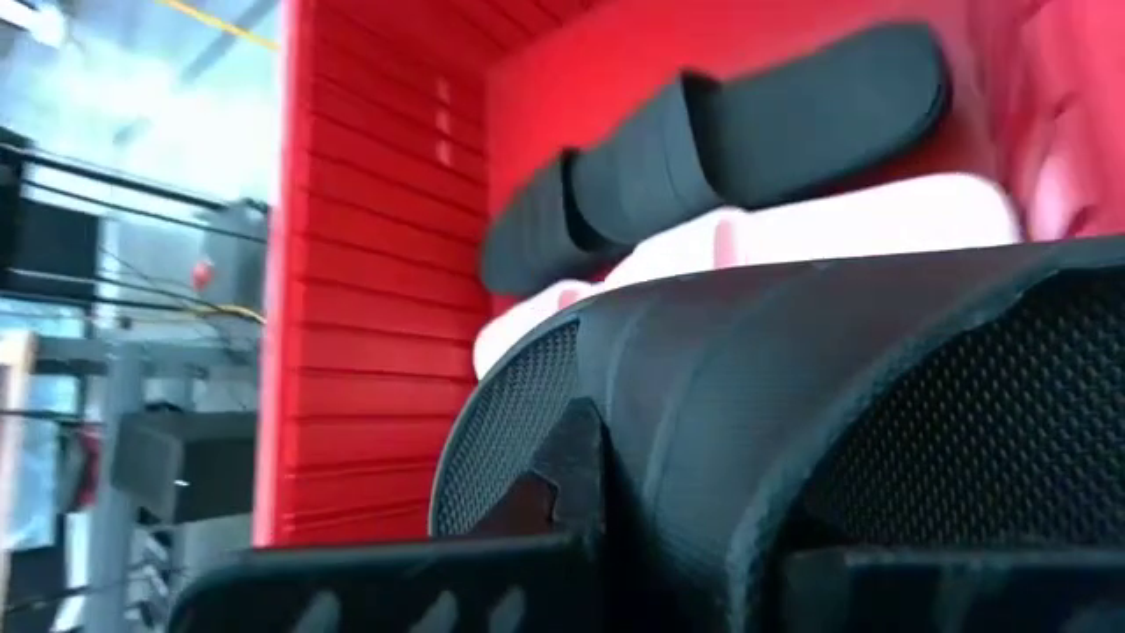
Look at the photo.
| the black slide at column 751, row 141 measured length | 23.9 cm |
